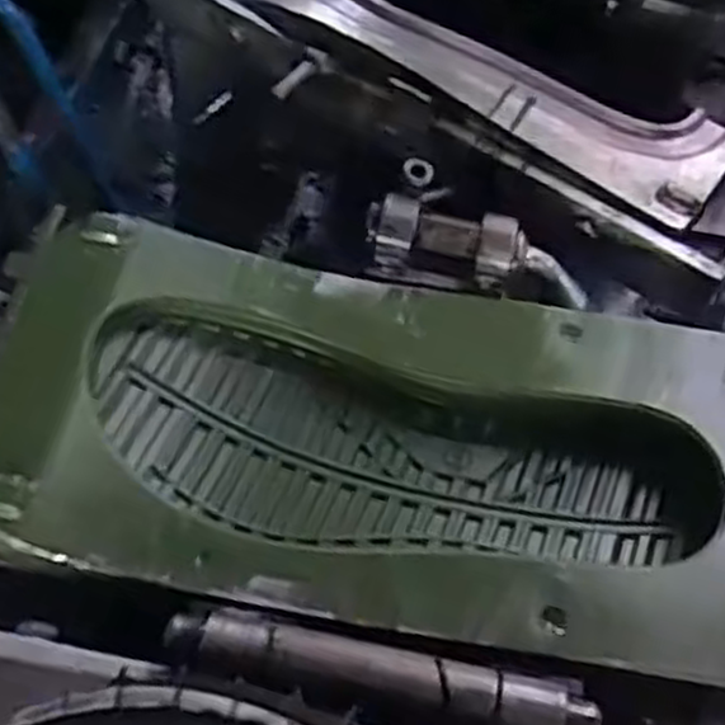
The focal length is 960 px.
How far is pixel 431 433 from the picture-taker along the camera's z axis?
0.447 metres

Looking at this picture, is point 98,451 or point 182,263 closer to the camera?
point 98,451

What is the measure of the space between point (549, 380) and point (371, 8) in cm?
25.5

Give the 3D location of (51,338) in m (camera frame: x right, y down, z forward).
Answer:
(-0.136, -0.010, 0.420)

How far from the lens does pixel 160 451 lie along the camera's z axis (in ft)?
1.386

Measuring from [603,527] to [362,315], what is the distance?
14.5cm

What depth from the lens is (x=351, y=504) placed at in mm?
427

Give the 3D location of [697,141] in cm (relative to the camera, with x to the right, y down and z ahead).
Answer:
(18.2, -12.0, 53.1)

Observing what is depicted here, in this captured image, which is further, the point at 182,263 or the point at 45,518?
the point at 182,263

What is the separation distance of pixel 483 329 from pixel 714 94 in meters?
0.432

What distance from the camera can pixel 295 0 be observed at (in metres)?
0.567

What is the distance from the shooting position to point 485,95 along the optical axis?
0.532 m

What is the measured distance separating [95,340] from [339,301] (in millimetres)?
112

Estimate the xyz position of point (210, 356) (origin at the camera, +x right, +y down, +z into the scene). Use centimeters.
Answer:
(-7.2, -0.3, 45.2)

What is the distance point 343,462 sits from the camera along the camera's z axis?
0.437m

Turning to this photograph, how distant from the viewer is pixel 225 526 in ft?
1.357

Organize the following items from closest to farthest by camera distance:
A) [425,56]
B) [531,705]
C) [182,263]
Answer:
1. [531,705]
2. [182,263]
3. [425,56]

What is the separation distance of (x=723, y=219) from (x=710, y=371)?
0.307 metres

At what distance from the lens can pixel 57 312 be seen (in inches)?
16.75

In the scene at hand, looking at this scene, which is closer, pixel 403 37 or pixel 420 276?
pixel 420 276

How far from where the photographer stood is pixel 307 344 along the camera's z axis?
1.484 ft

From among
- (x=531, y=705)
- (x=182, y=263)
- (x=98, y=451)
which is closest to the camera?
(x=531, y=705)

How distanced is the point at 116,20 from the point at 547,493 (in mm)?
590
